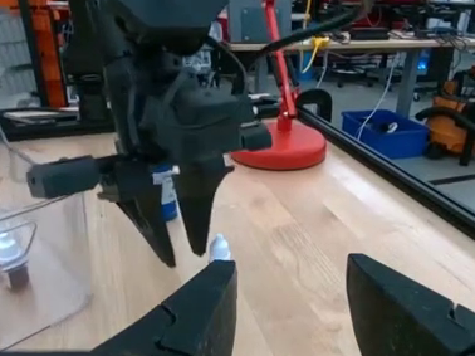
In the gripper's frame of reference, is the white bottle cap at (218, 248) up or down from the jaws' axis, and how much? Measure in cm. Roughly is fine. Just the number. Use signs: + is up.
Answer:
-11
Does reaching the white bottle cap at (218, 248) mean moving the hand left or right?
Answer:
left
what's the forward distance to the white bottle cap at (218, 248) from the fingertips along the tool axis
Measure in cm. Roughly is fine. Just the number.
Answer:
22
